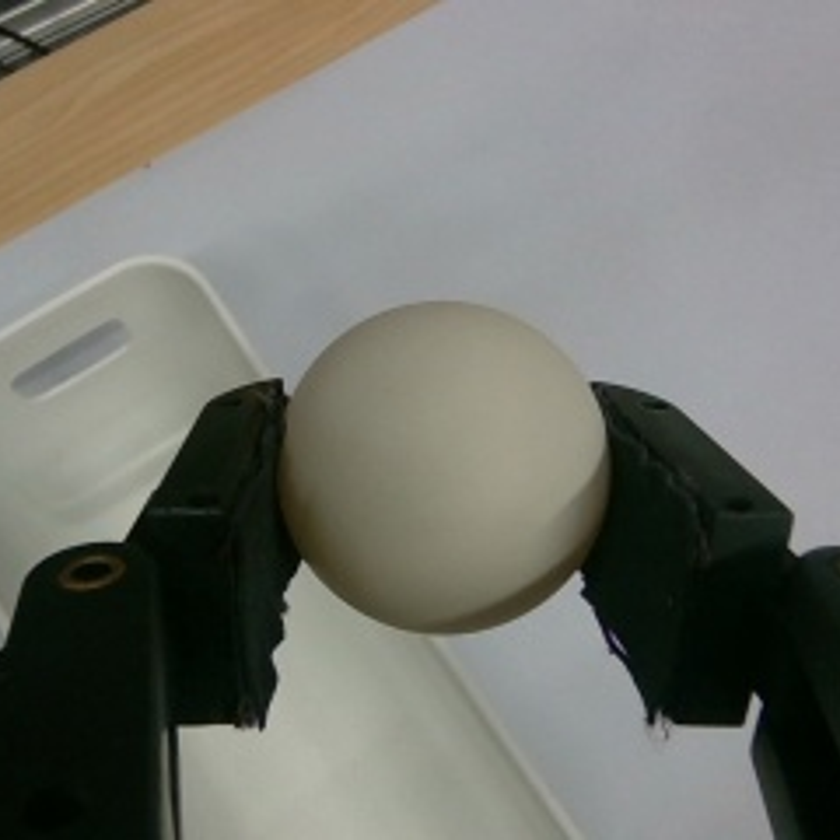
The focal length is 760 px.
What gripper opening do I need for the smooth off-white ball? Around 0.039 metres
